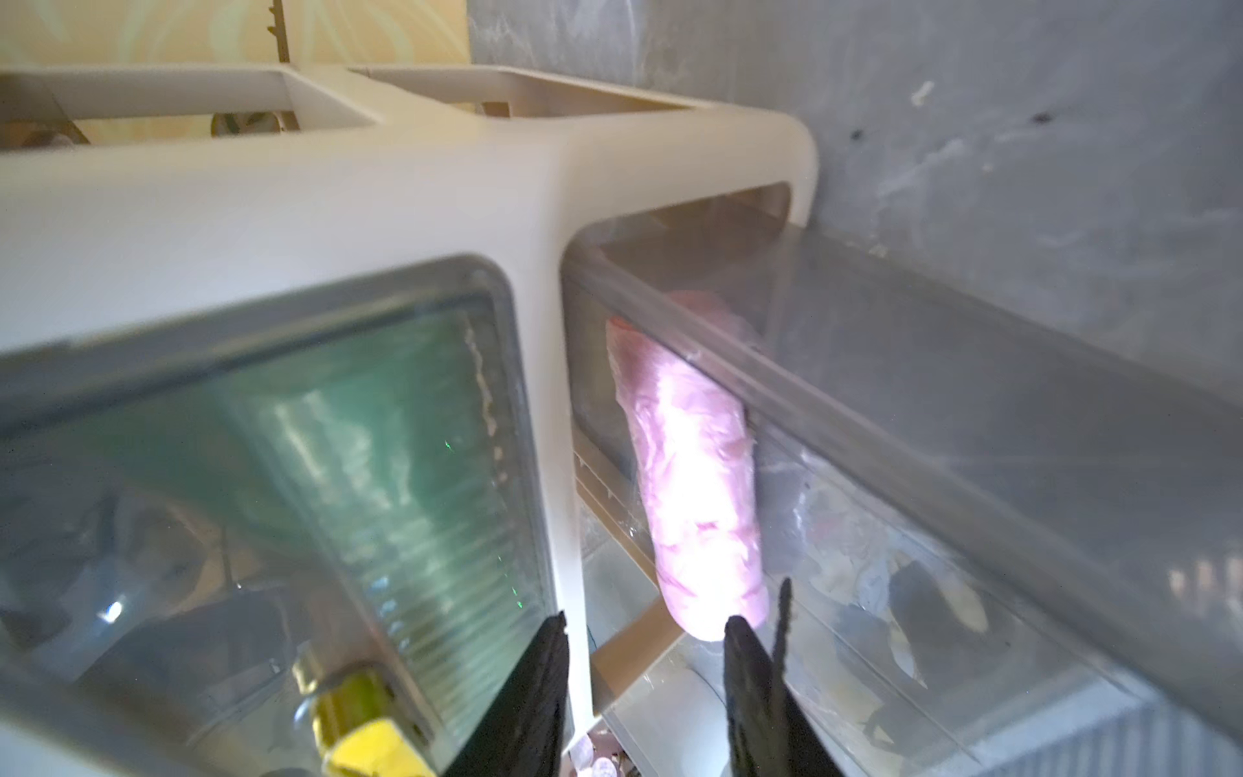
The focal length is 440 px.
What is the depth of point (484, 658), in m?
0.110
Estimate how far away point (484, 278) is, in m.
0.065
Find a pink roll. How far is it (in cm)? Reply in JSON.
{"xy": [683, 416], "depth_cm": 11.7}
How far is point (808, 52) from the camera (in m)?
0.108
